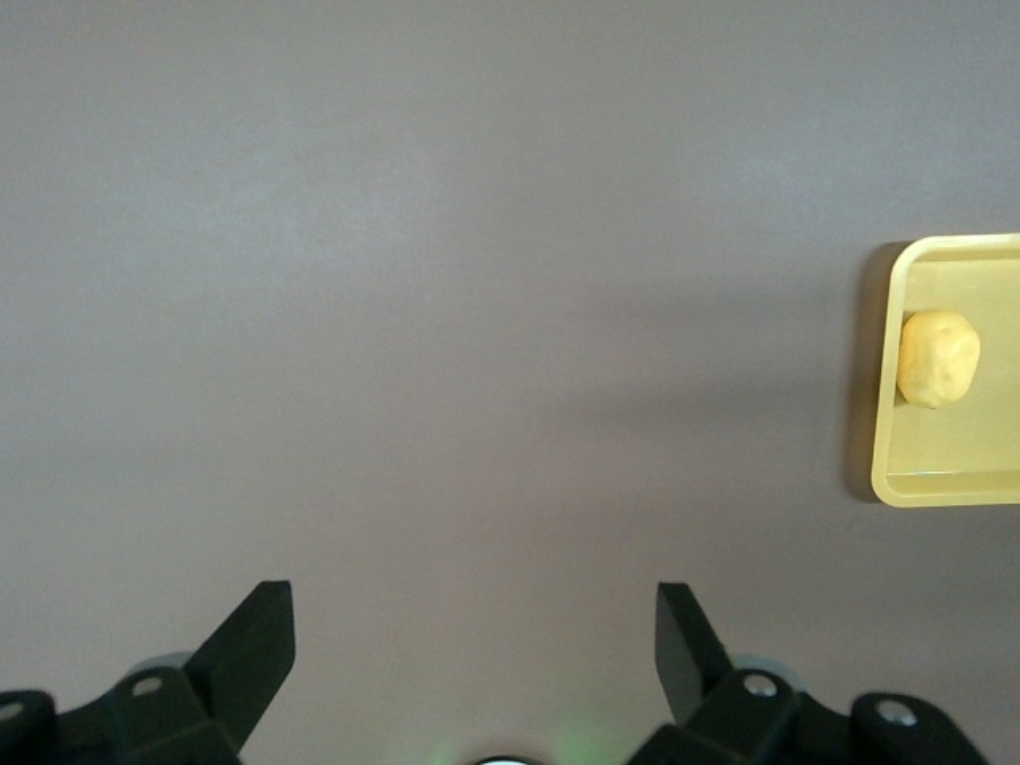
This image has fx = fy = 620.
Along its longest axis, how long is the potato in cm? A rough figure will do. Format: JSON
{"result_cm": 9}
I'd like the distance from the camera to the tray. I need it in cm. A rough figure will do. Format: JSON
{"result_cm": 62}
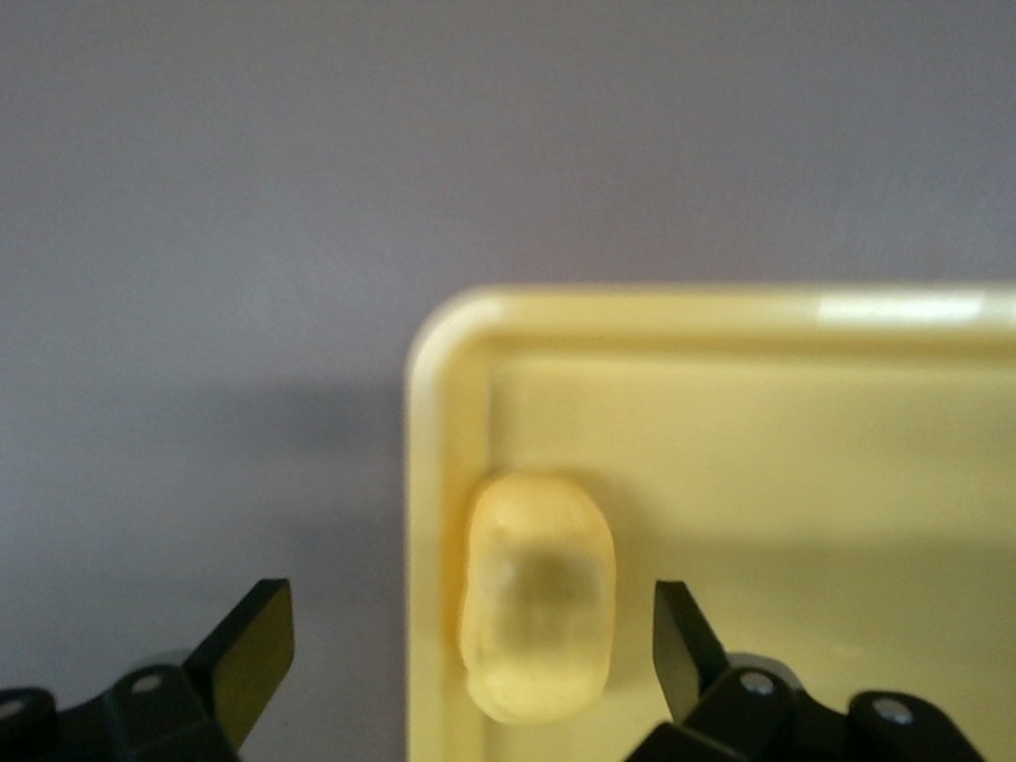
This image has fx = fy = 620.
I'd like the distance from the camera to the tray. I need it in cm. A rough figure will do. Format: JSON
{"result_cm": 23}
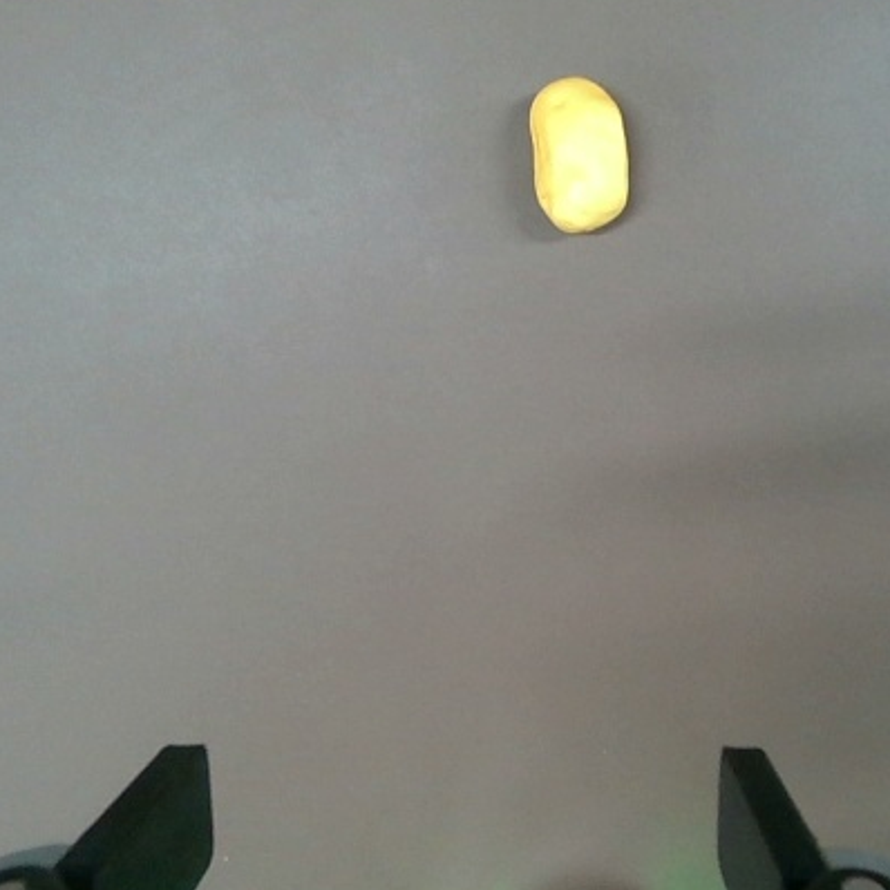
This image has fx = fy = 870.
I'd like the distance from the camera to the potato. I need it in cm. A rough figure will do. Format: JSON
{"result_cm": 53}
